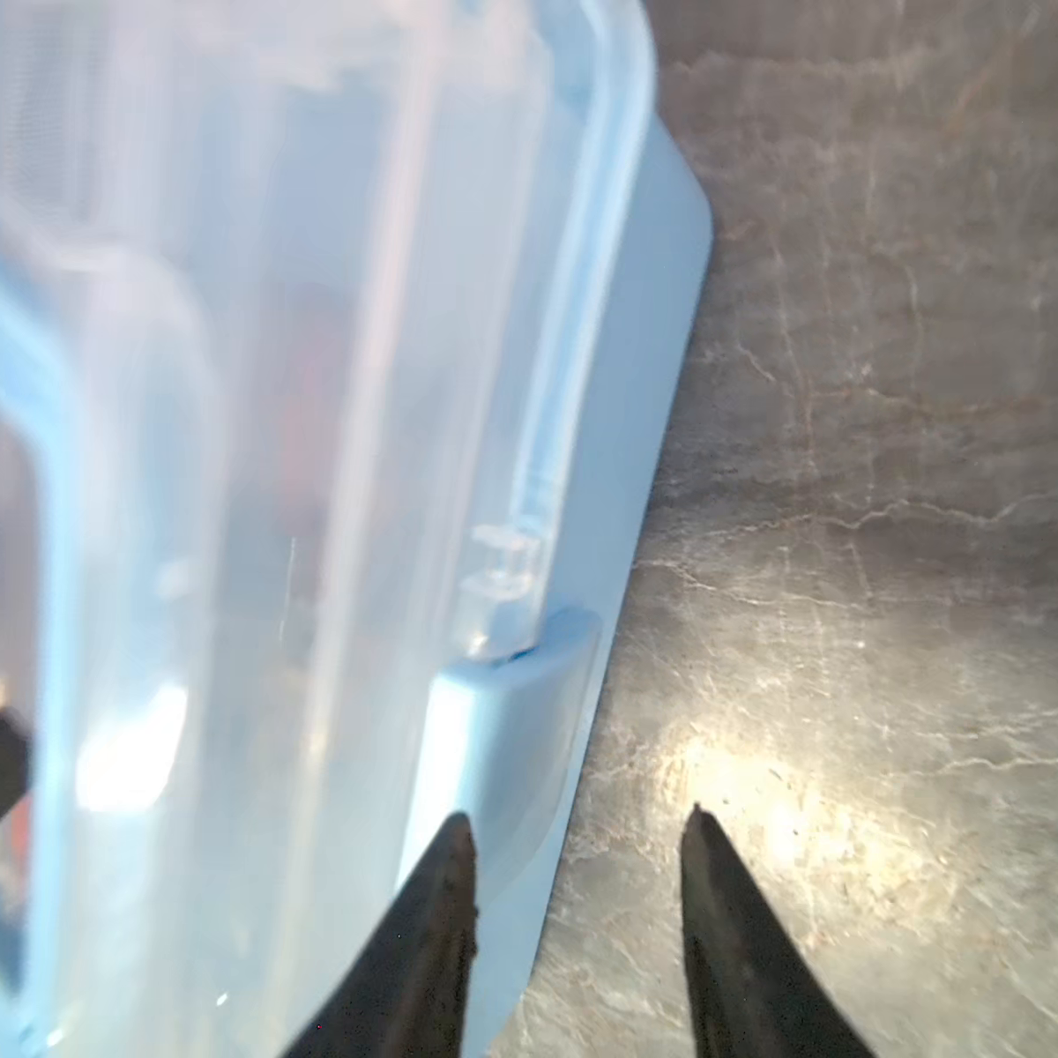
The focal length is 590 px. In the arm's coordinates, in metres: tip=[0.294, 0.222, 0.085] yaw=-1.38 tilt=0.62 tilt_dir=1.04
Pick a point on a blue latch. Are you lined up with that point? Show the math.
Blue latch: at (510, 724)
Where the gripper would land, going straight down: (709, 696)
Error right in the image ≈ -0.013 m
Error up in the image ≈ 0.018 m (measured in the arm's xy plane; from this camera angle, the point appears below the landing spot)
Image right, in the arm's axes = (cos(yaw), sin(yaw)) = (cos(-1.38), sin(-1.38)) = (0.190, -0.982)
Image up, in the arm's axes = (-sin(yaw), cos(yaw)) = (0.982, 0.190)
Move = error right * image right + error up * image up = -0.013 * (0.190, -0.982) + 0.018 * (0.982, 0.190) = (0.015, 0.016) m
Goal = tip + move = (0.294, 0.222) + (0.015, 0.016) = (0.309, 0.238) m
Length of the move = sqrt(0.015^2 + 0.016^2) = 0.022 m
Lined up (within 0.02 m)? 0.022 >= 0.02, so no
